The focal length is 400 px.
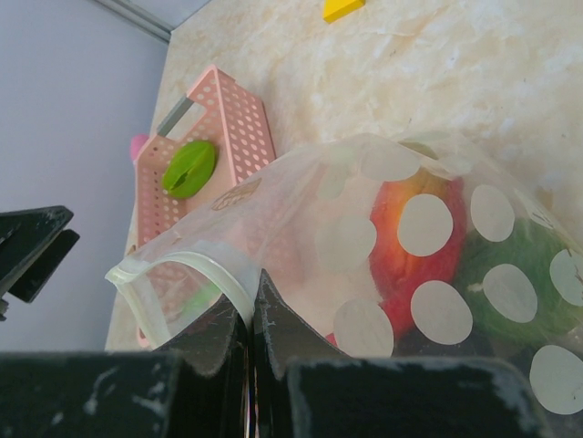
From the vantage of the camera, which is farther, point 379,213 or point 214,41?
point 214,41

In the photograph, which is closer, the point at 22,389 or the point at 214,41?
the point at 22,389

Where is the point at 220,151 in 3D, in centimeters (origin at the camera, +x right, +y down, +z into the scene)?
(-10.4, -9.8, 57.1)

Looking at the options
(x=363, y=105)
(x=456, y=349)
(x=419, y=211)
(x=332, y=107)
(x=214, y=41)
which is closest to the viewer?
(x=456, y=349)

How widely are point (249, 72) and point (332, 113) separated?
19.8 centimetres

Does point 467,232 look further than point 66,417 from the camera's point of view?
Yes

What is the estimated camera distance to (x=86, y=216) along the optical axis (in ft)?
2.42

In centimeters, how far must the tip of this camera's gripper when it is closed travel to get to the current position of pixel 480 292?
11.6

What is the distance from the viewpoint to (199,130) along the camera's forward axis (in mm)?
557

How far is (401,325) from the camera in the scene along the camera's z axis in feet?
0.55

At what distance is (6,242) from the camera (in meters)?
0.27

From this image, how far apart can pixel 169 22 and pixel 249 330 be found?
2.921 ft

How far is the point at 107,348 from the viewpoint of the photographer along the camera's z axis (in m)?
0.69

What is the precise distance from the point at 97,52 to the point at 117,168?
0.23 meters

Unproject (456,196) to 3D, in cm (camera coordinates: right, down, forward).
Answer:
(8.4, -1.1, 20.8)

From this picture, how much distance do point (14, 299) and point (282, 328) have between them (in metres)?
0.74

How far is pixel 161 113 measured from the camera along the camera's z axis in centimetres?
76.3

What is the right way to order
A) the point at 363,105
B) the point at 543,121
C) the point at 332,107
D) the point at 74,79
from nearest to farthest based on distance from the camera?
the point at 543,121, the point at 363,105, the point at 332,107, the point at 74,79

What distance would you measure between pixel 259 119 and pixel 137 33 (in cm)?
51.9

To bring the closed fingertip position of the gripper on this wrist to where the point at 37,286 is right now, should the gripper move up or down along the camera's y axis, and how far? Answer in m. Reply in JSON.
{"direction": "down", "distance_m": 0.042}

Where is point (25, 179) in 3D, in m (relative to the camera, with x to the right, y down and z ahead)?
(-0.476, -0.071, 0.665)

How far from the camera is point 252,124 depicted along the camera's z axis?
0.47m

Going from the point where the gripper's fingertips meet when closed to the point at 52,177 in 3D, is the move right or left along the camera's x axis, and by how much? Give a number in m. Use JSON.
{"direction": "left", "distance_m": 0.429}

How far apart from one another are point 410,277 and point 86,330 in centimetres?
73.8

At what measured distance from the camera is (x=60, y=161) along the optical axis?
0.71 metres

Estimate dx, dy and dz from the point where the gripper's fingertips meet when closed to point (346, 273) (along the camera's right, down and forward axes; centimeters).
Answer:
(3.8, 0.2, 2.3)

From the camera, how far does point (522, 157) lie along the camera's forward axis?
0.29 meters
